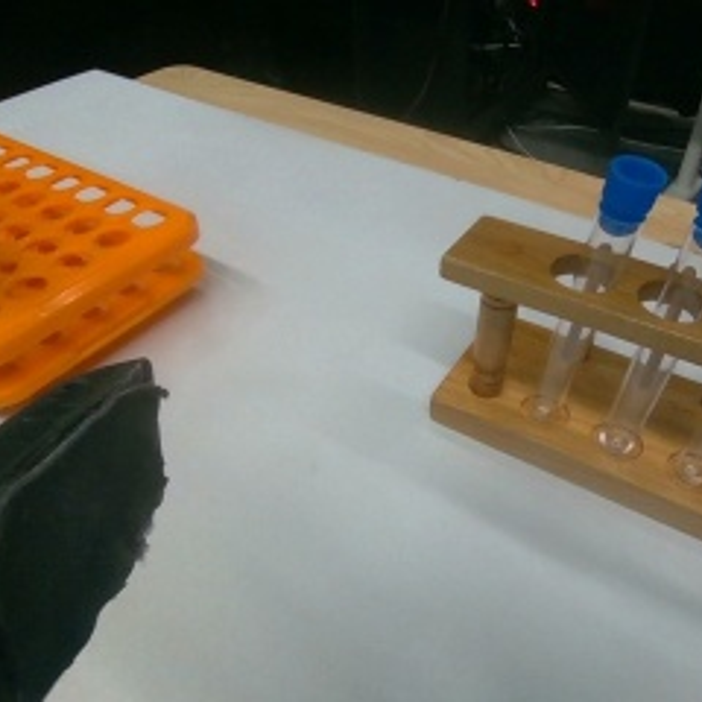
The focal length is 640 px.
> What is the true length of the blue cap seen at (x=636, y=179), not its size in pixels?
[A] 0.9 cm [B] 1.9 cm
[B]
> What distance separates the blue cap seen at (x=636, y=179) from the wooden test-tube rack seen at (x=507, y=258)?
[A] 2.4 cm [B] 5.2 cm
[B]
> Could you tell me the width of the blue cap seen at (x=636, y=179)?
1.4 cm.
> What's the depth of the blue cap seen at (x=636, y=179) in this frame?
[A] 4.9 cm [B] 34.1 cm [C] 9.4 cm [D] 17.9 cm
[D]
